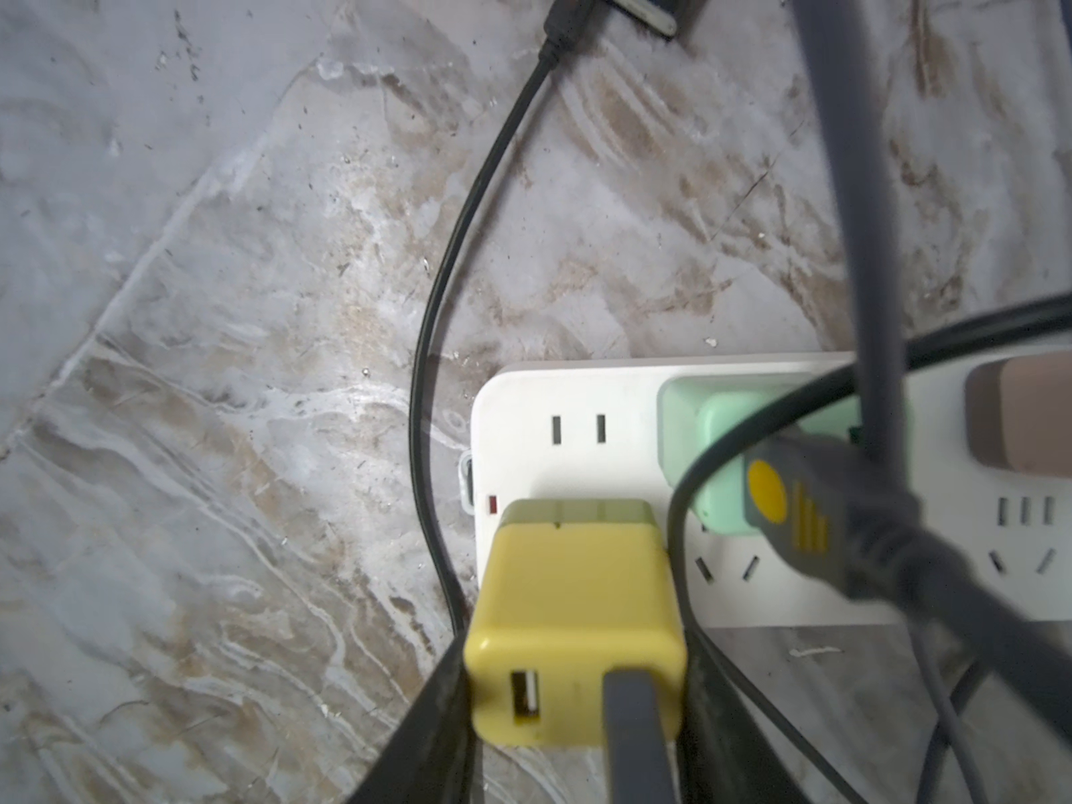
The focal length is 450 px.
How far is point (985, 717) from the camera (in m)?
0.16
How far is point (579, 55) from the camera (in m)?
0.14
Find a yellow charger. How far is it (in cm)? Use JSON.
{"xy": [570, 578], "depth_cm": 8.8}
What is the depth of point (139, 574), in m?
0.16
